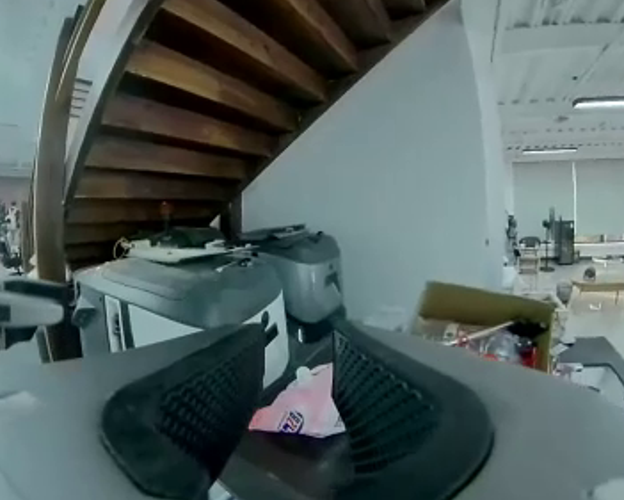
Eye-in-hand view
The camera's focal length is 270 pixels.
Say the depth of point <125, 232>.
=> About 5.6 feet from the camera.
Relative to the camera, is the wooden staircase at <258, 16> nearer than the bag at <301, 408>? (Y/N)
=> N
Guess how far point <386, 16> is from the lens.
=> About 3.7 feet.
